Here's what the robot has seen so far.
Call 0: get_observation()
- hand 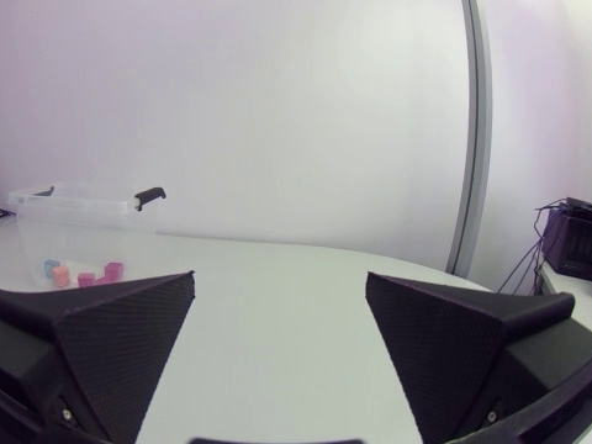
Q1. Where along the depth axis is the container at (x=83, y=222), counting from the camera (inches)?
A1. 12.7 in

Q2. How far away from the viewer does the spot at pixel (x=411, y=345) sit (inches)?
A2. 2.8 in

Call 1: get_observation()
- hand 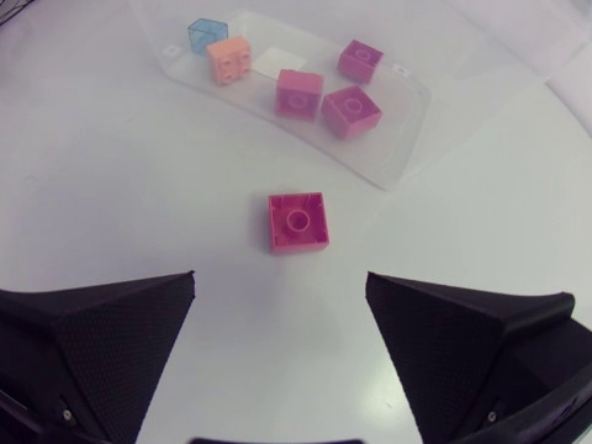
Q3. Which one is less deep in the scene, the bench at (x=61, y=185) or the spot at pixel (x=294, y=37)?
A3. The bench at (x=61, y=185)

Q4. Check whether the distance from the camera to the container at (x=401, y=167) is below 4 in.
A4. Nope

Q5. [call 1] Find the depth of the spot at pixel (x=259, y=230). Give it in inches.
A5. 7.0 in

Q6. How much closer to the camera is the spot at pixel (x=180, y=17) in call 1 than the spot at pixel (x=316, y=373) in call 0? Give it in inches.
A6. 2.7 in

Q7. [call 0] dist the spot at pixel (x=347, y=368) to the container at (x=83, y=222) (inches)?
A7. 16.4 in

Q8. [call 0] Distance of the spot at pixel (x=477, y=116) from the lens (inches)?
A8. 22.1 in

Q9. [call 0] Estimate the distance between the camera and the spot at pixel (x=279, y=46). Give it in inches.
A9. 26.0 in

